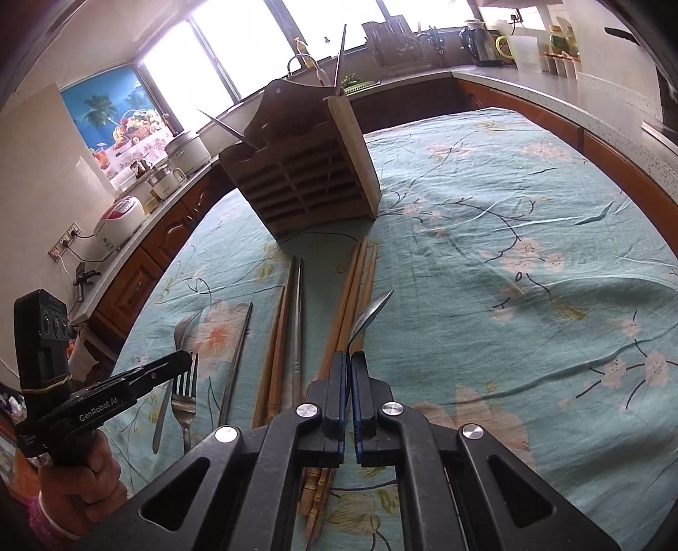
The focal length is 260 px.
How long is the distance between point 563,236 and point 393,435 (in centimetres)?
19.5

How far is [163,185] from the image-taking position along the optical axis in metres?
1.118

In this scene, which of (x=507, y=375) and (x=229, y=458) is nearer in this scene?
(x=229, y=458)

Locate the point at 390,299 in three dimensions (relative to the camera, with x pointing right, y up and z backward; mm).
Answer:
(33, -7, -183)

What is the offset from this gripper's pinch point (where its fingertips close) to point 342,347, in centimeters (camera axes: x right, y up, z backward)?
(-0.2, -0.1, -3.7)

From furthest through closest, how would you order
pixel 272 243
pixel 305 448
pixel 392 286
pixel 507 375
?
pixel 272 243, pixel 392 286, pixel 507 375, pixel 305 448

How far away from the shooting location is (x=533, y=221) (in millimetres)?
169

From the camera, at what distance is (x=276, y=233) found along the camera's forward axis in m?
0.303

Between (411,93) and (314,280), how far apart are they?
1093 millimetres

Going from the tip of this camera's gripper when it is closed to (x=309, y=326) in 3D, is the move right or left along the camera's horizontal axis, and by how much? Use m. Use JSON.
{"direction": "left", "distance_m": 0.027}

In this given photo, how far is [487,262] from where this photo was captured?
16.6 cm

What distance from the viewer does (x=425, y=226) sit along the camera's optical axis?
218 mm

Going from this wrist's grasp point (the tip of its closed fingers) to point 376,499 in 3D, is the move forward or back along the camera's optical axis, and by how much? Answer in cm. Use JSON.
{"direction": "back", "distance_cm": 3.0}

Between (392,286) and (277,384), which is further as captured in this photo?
(392,286)

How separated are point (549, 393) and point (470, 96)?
1.038 meters

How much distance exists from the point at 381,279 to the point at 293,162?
13.9 cm

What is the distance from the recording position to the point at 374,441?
0.069 meters

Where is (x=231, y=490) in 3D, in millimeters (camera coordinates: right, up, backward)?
(-30, -53, -49)

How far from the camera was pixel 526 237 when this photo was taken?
16.4cm

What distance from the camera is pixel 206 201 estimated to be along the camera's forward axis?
1202 millimetres

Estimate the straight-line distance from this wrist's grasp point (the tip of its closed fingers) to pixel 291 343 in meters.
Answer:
0.076

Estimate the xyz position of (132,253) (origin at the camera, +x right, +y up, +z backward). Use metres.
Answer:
(-0.846, 0.148, -0.782)

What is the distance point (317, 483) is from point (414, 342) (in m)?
0.101

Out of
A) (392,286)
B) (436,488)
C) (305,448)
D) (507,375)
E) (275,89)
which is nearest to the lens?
(436,488)

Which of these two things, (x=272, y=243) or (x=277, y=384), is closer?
(x=277, y=384)

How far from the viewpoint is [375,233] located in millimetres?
240

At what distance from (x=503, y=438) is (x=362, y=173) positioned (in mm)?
236
